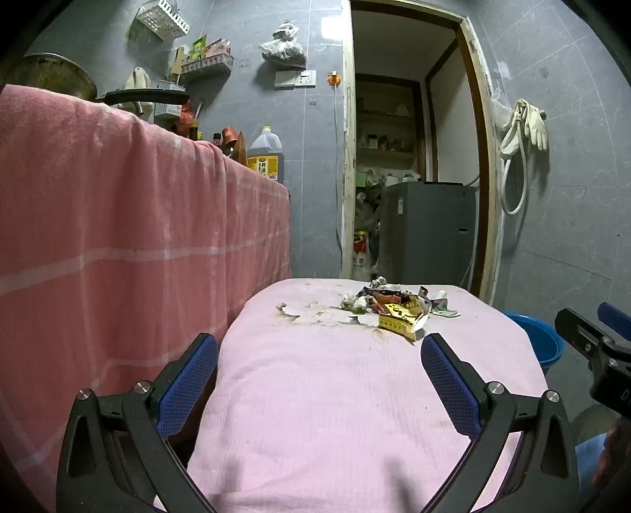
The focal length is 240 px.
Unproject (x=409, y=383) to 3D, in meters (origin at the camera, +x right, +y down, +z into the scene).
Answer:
(0.089, 0.112, 0.201)

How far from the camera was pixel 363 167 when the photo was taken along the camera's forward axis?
6.763 ft

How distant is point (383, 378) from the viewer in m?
0.214

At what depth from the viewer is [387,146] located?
2.002 meters

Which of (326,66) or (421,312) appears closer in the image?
(421,312)

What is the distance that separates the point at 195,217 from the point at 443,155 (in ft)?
6.669

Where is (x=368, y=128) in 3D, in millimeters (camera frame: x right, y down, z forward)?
(486, -1299, 1985)

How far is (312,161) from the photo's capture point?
2.857ft

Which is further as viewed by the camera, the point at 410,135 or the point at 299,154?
the point at 410,135

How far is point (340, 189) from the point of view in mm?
896

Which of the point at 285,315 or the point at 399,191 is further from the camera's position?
the point at 399,191

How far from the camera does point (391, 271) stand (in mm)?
1517

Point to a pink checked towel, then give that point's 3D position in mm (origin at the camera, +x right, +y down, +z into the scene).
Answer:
(118, 237), at (-153, -22, 140)

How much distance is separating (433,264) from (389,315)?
45.99 inches

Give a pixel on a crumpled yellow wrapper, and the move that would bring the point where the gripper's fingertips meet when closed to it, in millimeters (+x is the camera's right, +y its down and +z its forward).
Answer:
(402, 317), offset (113, 33, 171)

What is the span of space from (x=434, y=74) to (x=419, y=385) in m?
2.423

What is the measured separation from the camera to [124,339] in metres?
0.155

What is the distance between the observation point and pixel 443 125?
5.148 feet

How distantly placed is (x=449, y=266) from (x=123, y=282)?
150.0 cm
